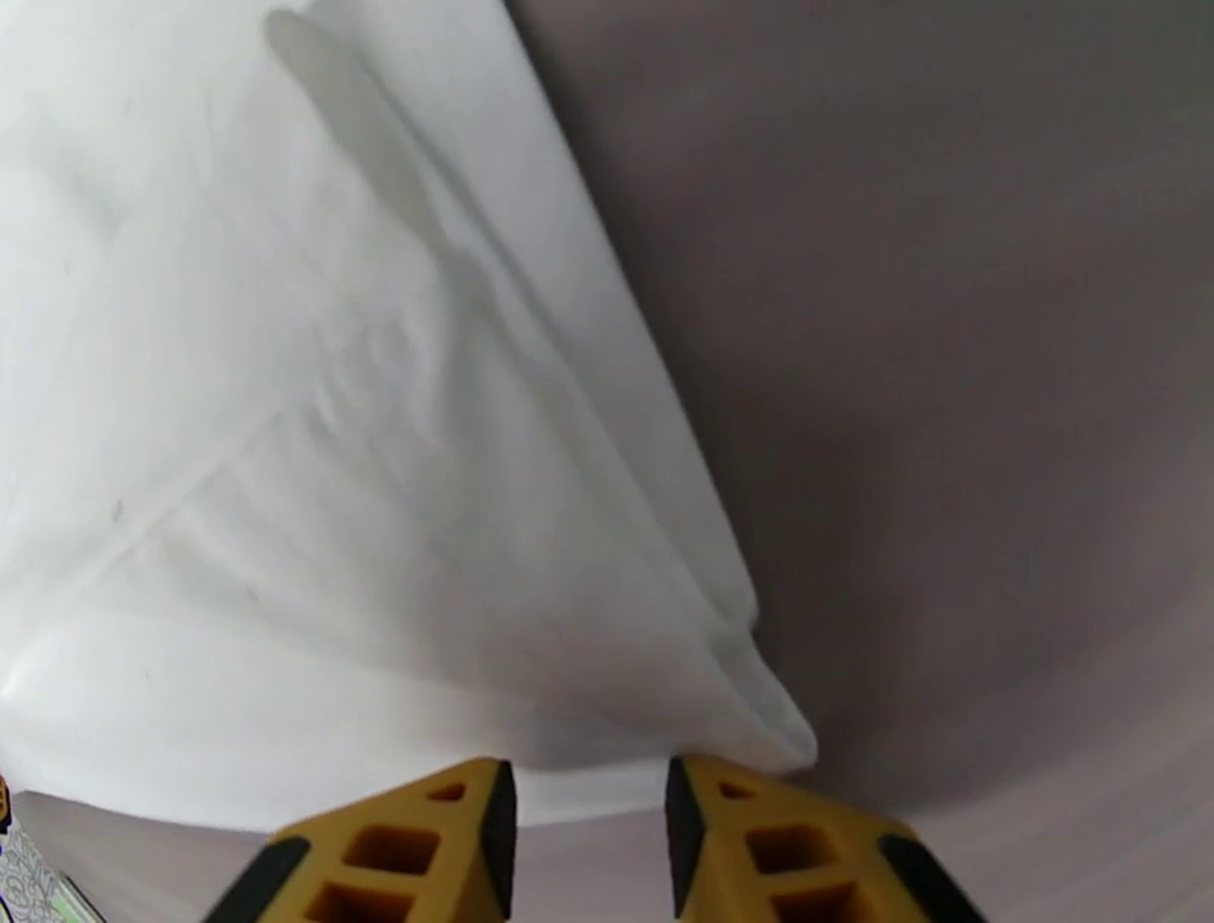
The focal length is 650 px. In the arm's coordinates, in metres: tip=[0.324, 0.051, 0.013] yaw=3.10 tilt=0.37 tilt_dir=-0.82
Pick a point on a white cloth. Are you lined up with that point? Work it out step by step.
White cloth: at (360, 510)
Going straight down, the gripper lands at: (628, 770)
Offset right in the image ≈ -0.042 m
Offset up in the image ≈ 0.041 m
Image right, in the arm's axes = (cos(yaw), sin(yaw)) = (cos(3.10), sin(3.10)) = (-0.999, 0.042)
Image up, in the arm's axes = (-sin(yaw), cos(yaw)) = (-0.042, -0.999)
Move = offset right * image right + offset up * image up = -0.042 * (-0.999, 0.042) + 0.041 * (-0.042, -0.999) = (0.040, -0.043) m
Goal = tip + move = (0.324, 0.051) + (0.040, -0.043) = (0.364, 0.008) m
Distance to move = sqrt(0.040^2 + (-0.043)^2) = 0.059 m
Lined up (within 0.02 m)? 0.059 >= 0.02, so no
